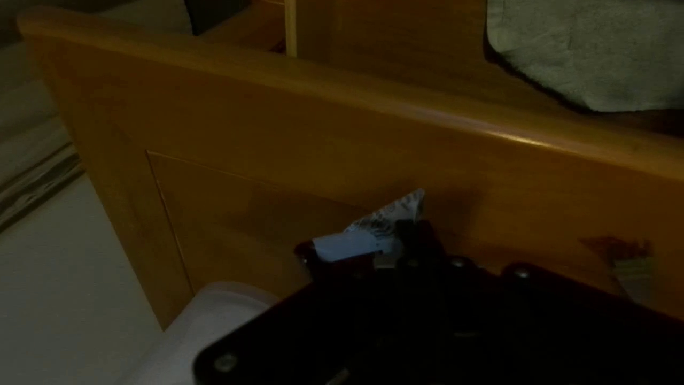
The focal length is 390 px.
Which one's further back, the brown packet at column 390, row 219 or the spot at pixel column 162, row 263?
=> spot at pixel column 162, row 263
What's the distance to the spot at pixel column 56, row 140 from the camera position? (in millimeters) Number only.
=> 789
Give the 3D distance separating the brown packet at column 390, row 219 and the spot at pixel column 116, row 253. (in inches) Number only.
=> 28.8
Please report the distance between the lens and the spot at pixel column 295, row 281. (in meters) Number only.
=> 0.364
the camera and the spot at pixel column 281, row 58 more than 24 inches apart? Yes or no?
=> No.
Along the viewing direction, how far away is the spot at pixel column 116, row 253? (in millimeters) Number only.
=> 737
